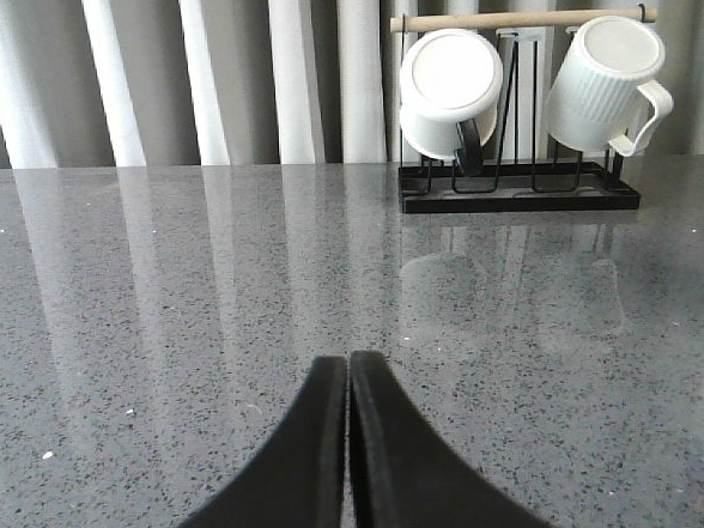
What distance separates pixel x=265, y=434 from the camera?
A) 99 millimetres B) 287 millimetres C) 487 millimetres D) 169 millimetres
B
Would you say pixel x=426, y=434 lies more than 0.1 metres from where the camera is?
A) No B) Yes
A
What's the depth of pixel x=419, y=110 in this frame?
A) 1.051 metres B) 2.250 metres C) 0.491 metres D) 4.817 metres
C
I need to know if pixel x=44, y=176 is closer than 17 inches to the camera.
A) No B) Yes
A
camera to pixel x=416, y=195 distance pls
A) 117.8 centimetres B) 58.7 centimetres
B
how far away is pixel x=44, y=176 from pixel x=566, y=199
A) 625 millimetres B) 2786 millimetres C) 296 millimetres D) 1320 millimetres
A
